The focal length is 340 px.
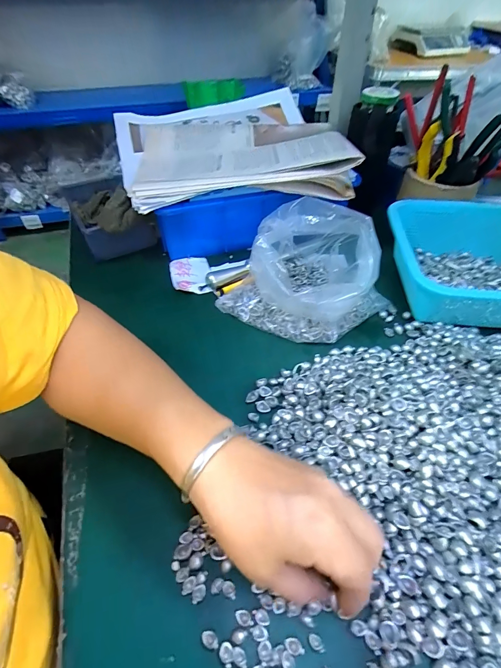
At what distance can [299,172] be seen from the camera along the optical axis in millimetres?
409

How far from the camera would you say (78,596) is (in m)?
0.225

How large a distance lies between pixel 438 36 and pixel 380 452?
81.71 inches

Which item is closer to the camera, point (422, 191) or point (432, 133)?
point (432, 133)

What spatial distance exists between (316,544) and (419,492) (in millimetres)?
121

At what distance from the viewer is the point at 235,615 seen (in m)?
0.218

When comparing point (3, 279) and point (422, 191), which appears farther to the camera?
point (422, 191)

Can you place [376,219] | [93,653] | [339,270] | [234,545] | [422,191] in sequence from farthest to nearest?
[376,219] → [422,191] → [339,270] → [93,653] → [234,545]

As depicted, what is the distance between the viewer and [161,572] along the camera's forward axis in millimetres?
234

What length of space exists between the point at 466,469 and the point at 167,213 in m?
0.398

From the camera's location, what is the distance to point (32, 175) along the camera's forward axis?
6.756 feet

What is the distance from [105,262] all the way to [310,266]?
0.296 m

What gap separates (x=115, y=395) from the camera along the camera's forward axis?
230mm

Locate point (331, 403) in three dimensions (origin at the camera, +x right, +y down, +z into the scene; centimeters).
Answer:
(7.0, 6.0, 29.5)

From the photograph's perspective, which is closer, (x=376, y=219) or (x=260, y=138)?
(x=260, y=138)

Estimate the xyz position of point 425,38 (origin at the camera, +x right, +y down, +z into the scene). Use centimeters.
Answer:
(80.3, -135.1, 155.5)

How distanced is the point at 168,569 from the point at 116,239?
15.18 inches

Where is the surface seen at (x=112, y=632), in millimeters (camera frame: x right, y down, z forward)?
(-87, 188, 214)

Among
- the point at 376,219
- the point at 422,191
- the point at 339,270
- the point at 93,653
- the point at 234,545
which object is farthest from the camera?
the point at 376,219

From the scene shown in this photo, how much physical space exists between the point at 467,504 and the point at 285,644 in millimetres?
158

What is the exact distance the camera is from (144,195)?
16.11 inches

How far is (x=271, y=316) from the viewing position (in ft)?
1.272

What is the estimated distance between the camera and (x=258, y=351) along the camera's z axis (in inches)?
14.70
